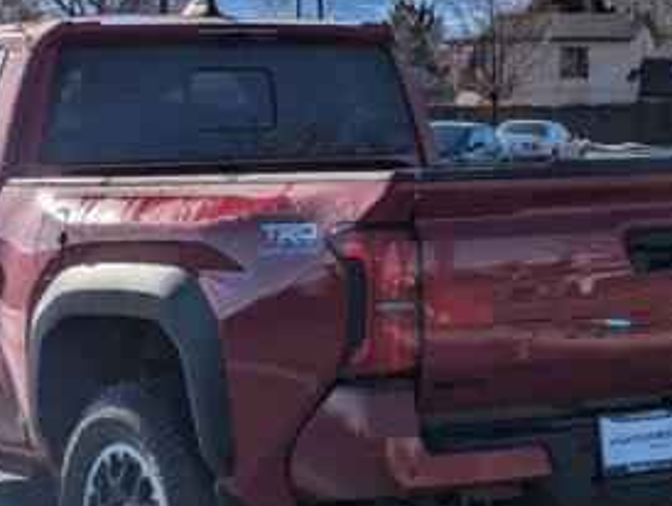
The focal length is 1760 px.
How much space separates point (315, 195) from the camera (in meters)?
4.60

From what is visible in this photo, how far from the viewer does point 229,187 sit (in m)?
4.88

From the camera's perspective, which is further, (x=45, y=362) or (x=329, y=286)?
(x=45, y=362)

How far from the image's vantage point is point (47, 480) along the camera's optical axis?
19.9 feet

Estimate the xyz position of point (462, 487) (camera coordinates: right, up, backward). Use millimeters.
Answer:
(327, -608, -4580)

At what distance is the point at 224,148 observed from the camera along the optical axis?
249 inches

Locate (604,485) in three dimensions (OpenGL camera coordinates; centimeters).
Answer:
(73, -63, -482)

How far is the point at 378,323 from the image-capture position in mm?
4460

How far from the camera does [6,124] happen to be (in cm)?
590

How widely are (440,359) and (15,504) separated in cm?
372

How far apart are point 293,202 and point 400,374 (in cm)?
54

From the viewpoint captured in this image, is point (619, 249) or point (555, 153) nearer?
point (619, 249)

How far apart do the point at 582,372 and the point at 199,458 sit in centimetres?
115

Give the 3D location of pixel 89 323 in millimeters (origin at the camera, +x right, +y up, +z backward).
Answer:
(-760, -215, -5417)

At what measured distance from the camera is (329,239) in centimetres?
451

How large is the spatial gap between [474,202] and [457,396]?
0.52 meters

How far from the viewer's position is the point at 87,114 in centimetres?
609

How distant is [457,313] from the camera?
14.8ft

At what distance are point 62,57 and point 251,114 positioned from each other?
0.76 m

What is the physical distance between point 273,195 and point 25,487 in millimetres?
3822

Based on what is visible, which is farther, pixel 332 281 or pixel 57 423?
pixel 57 423
